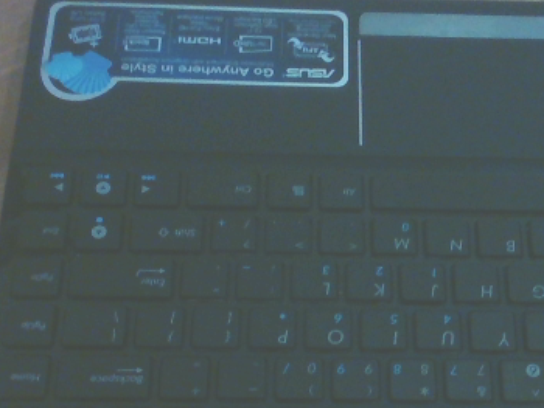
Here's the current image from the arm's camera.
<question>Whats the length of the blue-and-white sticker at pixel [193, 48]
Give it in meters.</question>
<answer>Around 0.105 meters, longest side.</answer>
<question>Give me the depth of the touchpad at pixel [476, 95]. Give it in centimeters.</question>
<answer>Roughly 33.0 centimeters.</answer>
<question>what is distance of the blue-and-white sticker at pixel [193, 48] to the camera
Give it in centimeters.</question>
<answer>It's 33.1 centimeters away.</answer>
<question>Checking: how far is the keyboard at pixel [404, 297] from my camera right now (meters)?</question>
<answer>It's 0.302 meters away.</answer>
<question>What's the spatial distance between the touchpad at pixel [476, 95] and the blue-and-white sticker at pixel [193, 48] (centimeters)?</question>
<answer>My estimate is 10.0 centimeters.</answer>
